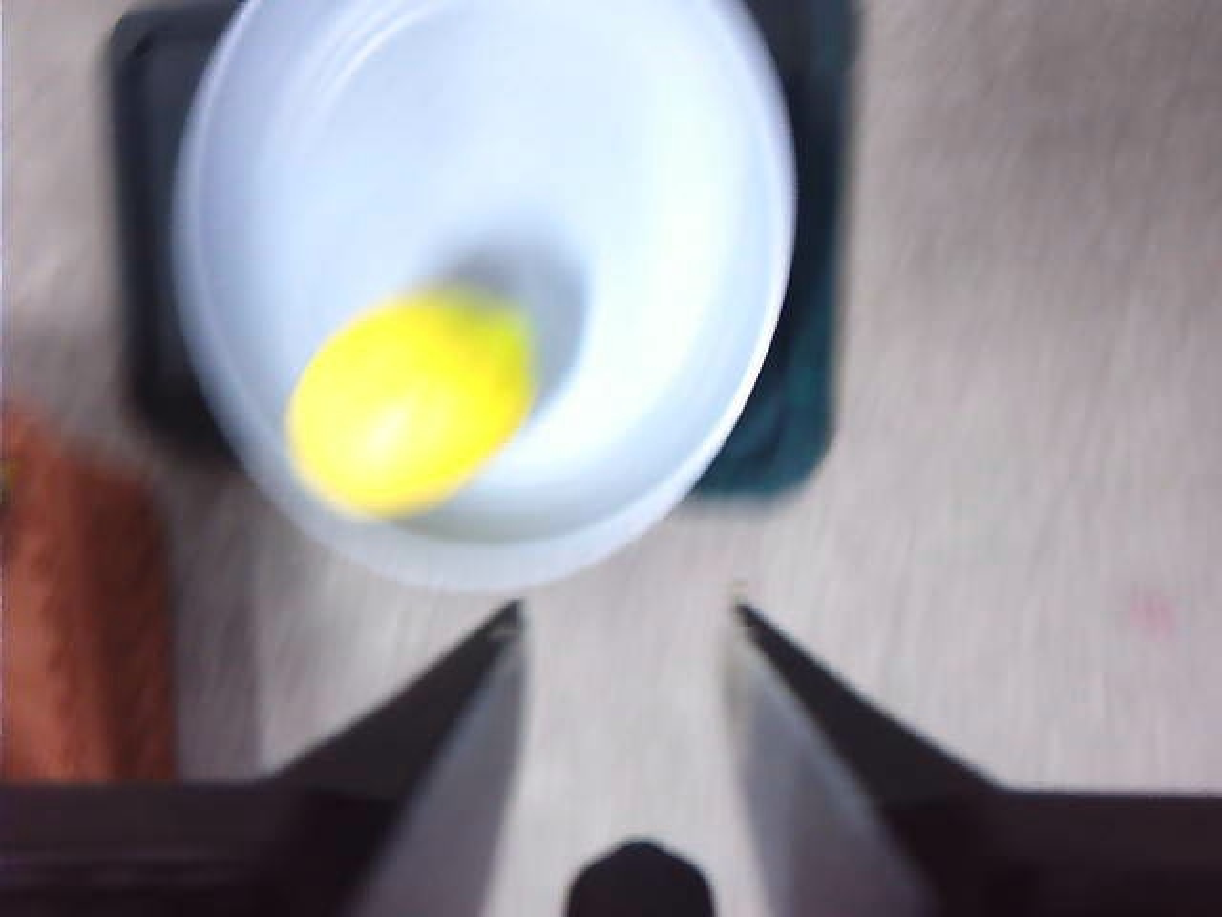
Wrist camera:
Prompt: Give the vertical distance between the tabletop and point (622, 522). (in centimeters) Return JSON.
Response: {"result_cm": 3.0}

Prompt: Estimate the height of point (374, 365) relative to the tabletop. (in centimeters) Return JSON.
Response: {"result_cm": 6.1}

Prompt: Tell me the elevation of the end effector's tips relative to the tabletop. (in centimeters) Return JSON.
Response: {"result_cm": 13.7}

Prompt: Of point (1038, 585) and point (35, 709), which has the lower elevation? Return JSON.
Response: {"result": "point (1038, 585)"}

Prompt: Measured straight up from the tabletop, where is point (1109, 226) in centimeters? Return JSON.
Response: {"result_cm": 0.0}

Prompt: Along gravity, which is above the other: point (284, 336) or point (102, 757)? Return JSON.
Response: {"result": "point (102, 757)"}

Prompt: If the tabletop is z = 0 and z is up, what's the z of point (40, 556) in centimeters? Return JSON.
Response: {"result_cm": 6.9}

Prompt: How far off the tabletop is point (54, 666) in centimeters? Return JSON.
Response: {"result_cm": 7.5}

